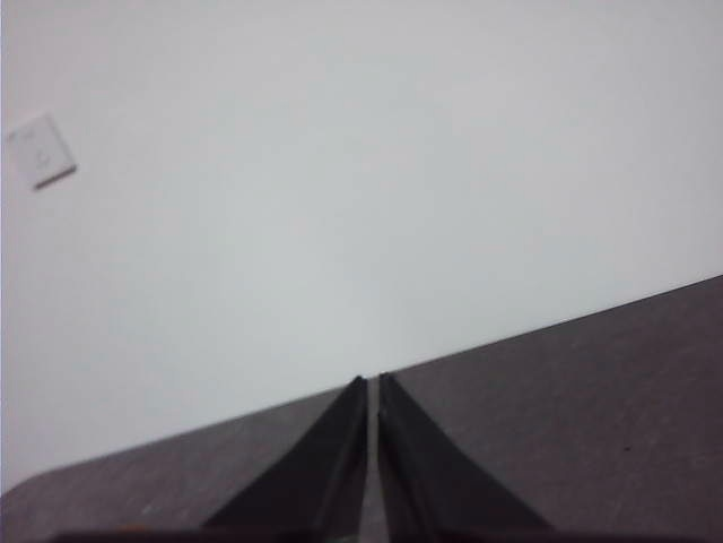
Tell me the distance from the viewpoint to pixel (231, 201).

0.749 metres

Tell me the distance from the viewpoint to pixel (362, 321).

0.777 metres

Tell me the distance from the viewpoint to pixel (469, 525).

0.067 metres

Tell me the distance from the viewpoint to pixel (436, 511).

0.070 metres

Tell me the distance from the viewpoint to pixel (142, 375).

0.862 metres

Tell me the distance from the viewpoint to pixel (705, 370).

0.520 metres

